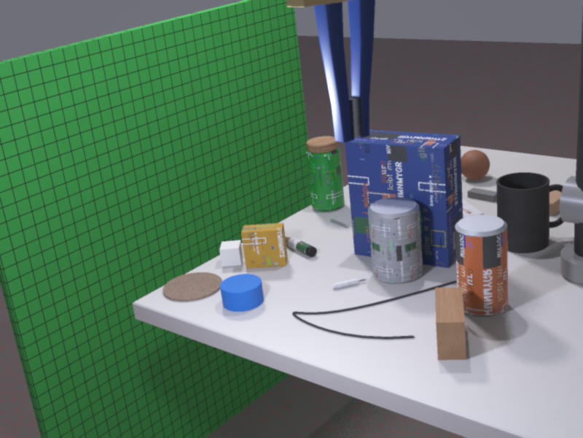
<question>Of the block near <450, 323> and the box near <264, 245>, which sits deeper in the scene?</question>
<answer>the box</answer>
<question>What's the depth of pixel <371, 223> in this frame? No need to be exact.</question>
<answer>1.2 m</answer>
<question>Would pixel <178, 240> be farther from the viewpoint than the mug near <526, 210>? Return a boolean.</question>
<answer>true</answer>
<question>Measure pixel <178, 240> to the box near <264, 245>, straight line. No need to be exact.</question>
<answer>0.5 m</answer>
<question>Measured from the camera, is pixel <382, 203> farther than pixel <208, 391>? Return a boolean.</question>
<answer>false</answer>
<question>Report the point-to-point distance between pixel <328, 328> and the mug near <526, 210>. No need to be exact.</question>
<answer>0.4 m</answer>
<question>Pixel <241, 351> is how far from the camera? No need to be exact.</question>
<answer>1.1 m</answer>
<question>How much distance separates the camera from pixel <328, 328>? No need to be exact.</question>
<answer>1.1 m</answer>
